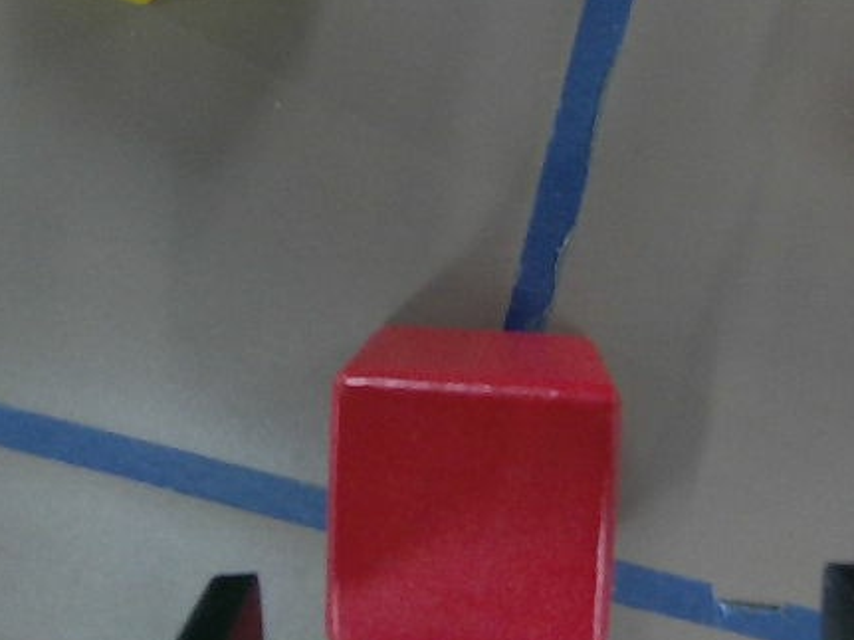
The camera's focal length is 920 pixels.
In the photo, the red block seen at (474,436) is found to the left of the gripper.
